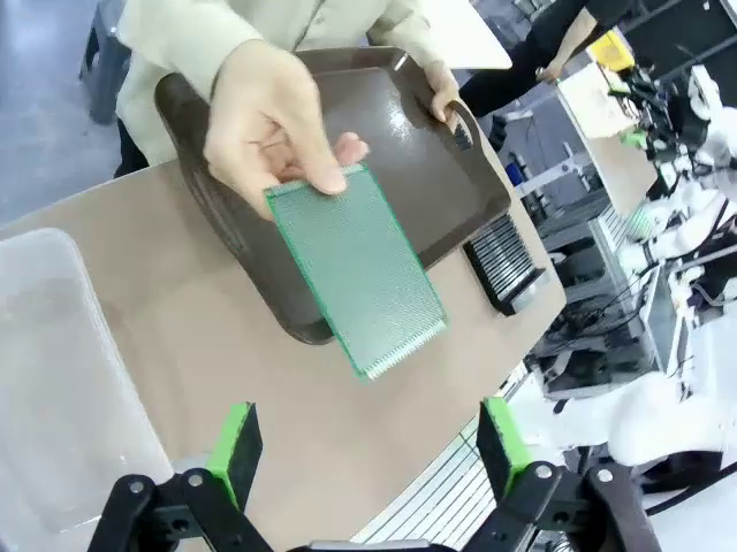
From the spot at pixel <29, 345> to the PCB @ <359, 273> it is 0.413 meters.
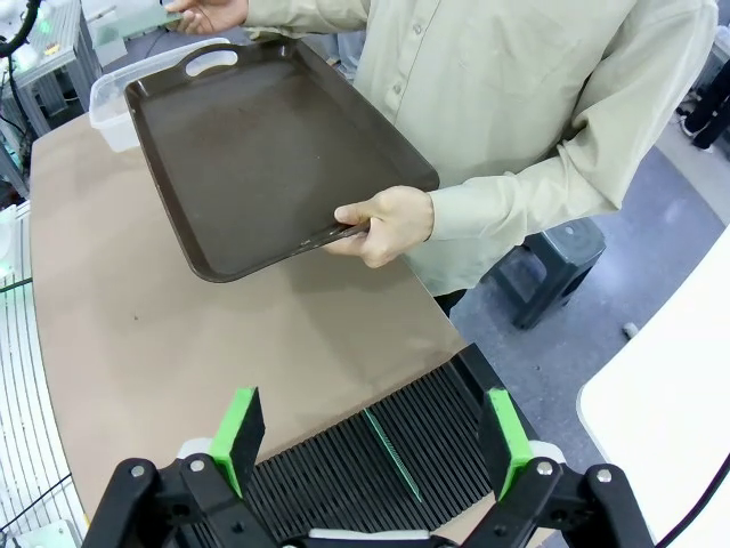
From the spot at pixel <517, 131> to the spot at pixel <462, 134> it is 0.070 meters.
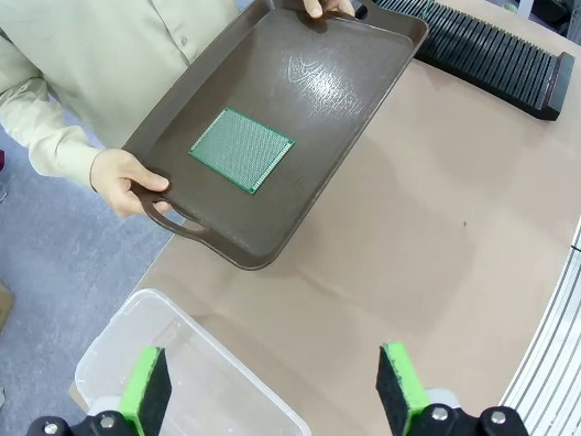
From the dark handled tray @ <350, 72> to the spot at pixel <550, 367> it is 0.625 meters.
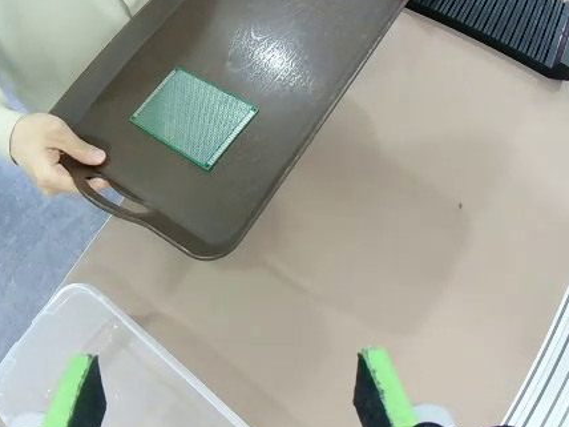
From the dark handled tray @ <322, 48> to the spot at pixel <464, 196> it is 0.275 meters.
